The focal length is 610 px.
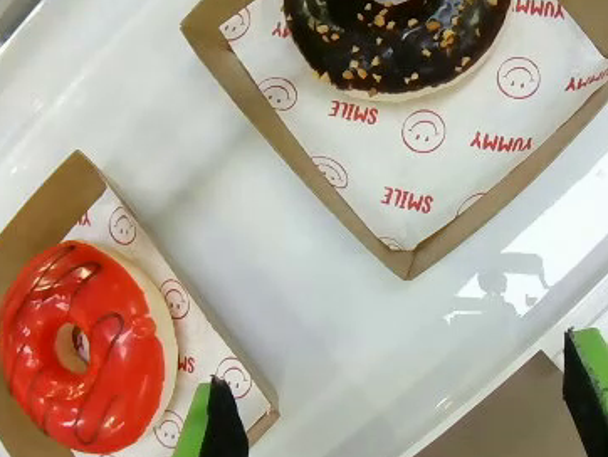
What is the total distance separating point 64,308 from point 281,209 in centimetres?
10.4

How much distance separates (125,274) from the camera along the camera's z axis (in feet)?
0.810

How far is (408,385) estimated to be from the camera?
0.235 meters

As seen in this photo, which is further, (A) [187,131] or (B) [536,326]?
(A) [187,131]

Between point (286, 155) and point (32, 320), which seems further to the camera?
point (32, 320)

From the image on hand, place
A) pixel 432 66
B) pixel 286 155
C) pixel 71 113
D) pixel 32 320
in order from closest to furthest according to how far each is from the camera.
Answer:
pixel 432 66 < pixel 286 155 < pixel 32 320 < pixel 71 113

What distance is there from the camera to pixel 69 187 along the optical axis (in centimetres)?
26.6

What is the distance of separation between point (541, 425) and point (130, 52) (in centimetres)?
25.0

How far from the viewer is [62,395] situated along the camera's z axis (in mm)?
250

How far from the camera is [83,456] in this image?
277 millimetres

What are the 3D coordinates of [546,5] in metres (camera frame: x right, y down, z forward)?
(0.096, -0.087, 0.216)

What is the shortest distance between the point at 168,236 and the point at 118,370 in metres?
0.064

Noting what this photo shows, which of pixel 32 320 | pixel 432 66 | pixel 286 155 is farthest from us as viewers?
pixel 32 320

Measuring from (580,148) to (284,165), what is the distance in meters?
0.121

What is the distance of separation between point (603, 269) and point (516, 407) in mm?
66

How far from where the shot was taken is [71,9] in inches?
11.16

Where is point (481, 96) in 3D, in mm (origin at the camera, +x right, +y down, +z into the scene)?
(69, -51, 227)

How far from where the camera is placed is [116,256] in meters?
0.256

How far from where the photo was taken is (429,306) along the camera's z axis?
0.773 feet

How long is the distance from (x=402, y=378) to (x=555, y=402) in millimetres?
63

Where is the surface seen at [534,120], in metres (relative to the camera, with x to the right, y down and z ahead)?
(0.089, -0.041, 0.222)

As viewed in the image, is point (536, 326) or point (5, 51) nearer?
point (536, 326)

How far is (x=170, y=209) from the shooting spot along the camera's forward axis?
0.885ft
